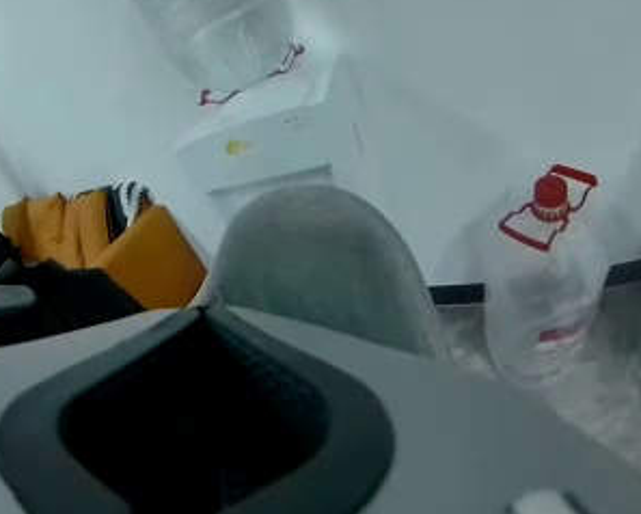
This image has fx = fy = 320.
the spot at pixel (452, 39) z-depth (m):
0.59
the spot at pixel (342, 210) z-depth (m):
0.39
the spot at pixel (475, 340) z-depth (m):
1.10
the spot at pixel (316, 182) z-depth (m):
0.55
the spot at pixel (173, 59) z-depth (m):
0.48
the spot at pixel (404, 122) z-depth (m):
0.74
